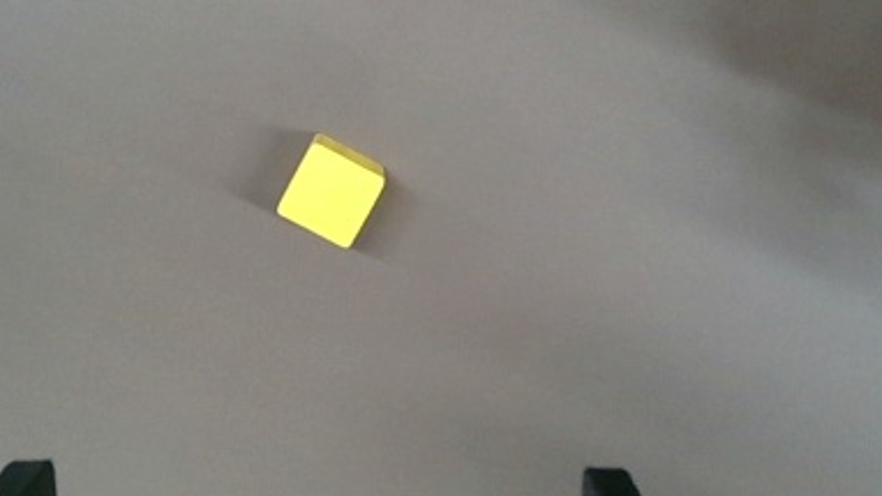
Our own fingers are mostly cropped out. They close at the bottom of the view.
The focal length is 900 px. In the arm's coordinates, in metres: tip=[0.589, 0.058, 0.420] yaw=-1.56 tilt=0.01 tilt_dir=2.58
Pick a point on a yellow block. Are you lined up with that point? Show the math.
Yellow block: at (338, 183)
Spot straight below the gripper: (365, 188)
Offset right in the picture ≈ -0.016 m
Offset up in the picture ≈ 0.003 m
Picture right, in the arm's axes = (cos(yaw), sin(yaw)) = (cos(-1.56), sin(-1.56)) = (0.011, -1.000)
Picture up, in the arm's axes = (-sin(yaw), cos(yaw)) = (1.000, 0.011)
Move = offset right × picture right + offset up × picture up = -0.016 × (0.011, -1.000) + 0.003 × (1.000, 0.011) = (0.003, 0.016) m
Target = tip + move = (0.589, 0.058) + (0.003, 0.016) = (0.592, 0.074) m
Distance to move = √(0.003² + 0.016²) = 0.016 m
Lined up (within 0.02 m)? 0.016 < 0.02, so yes
